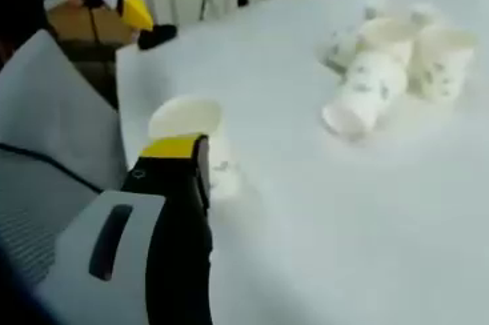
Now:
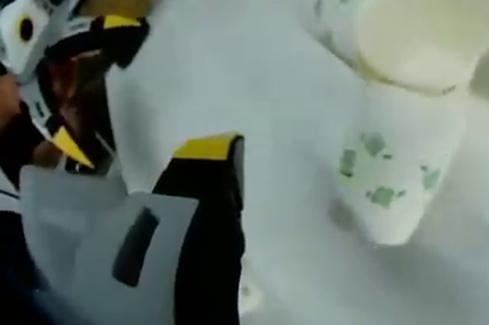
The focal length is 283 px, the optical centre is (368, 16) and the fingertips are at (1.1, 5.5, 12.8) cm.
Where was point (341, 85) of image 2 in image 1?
[331, 82]
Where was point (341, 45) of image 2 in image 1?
[342, 52]
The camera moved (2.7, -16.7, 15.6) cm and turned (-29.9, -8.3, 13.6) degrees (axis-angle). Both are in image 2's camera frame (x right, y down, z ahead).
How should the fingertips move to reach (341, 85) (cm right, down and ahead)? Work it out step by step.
Same point in image 1: (331, 82)
Lens distortion: small
Without the rotation = (331, 82) rotated by (29.9, 8.3, -13.6) degrees = (371, -66)
Parallax in y = -66 − 85 = -151 px
Pixels from centre = -66 − 16 = -82 px
Depth = (focal length × move down − pixels from centre × move ahead) / parallax = (283 × (-16.7) − (-82) × 15.6) / (-151) = (-4726.1 − (-1279.2)) / (-151) = -3446.9 / (-151) = 22.8 cm
Right of the camera = (x − centre x) × depth / focal length = (341 − 368) × 22.8 / 283 = -2.2 cm
Down from the camera = (y − centre y) × depth / focal length = (85 − 16) × 22.8 / 283 = 5.6 cm
From the fingertips = (right, down, depth) − fingertips = (-2.2, 5.6, 22.8) − (1.1, 5.5, 12.8) = (-3.3, 0.1, 10.0) cm
Between the fingers? no
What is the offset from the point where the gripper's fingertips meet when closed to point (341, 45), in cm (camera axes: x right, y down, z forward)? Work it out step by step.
Same point in image 1: (342, 52)
Lens distortion: small
Without the rotation = (342, 52) rotated by (29.9, 8.3, -13.6) degrees = (374, -100)
Parallax in y = -100 − 45 = -145 px
Pixels from centre = -100 − 16 = -116 px
Depth = (focal length × move down − pixels from centre × move ahead) / parallax = (283 × (-16.7) − (-116) × 15.6) / (-145) = (-4726.1 − (-1809.6)) / (-145) = -2916.5 / (-145) = 20.1 cm
Right of the camera = (x − centre x) × depth / focal length = (341 − 368) × 20.1 / 283 = -1.9 cm
Down from the camera = (y − centre y) × depth / focal length = (45 − 16) × 20.1 / 283 = 2.1 cm
From the fingertips = (right, down, depth) − fingertips = (-1.9, 2.1, 20.1) − (1.1, 5.5, 12.8) = (-3.0, -3.4, 7.3) cm
Between the fingers? no
